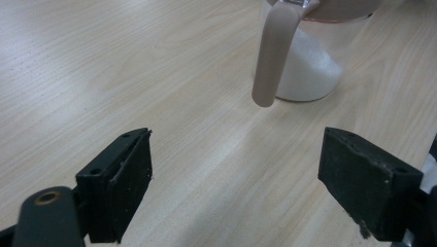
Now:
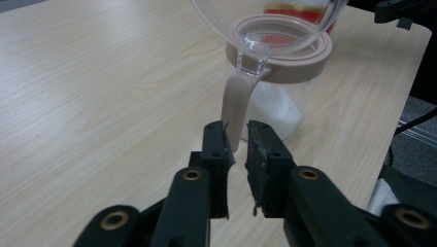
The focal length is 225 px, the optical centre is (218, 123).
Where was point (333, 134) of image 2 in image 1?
[378, 93]
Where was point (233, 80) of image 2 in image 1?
[275, 12]
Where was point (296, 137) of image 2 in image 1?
[336, 94]
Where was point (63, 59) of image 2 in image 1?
[84, 21]
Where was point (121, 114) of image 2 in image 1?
[144, 73]
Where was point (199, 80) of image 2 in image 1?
[225, 39]
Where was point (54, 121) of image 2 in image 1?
[77, 80]
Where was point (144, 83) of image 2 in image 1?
[168, 43]
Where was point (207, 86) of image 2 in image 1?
[234, 45]
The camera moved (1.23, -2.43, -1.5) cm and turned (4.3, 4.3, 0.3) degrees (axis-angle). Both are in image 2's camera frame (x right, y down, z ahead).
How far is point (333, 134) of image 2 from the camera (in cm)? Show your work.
Same point in image 1: (378, 93)
Lens distortion: small
Corrected for the turn = (378, 93) rotated by (-4.3, -4.3, -0.3) degrees = (353, 110)
Parallax in y = 110 - 134 = -24 px
Pixels from centre = 110 - 123 = -13 px
Depth = (focal length · move down - pixels from centre · move ahead) / parallax = (225 · (-2.43) - (-13) · (-1.5)) / (-24) = (-546.75 - 19.5) / (-24) = -566.25 / (-24) = 23.6 cm
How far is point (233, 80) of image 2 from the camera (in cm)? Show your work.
Same point in image 1: (275, 12)
Lens distortion: small
Corrected for the turn = (275, 12) rotated by (-4.3, -4.3, -0.3) degrees = (255, 34)
Parallax in y = 34 - 80 = -46 px
Pixels from centre = 34 - 123 = -89 px
Depth = (focal length · move down - pixels from centre · move ahead) / parallax = (225 · (-2.43) - (-89) · (-1.5)) / (-46) = (-546.75 - 133.5) / (-46) = -680.25 / (-46) = 14.8 cm
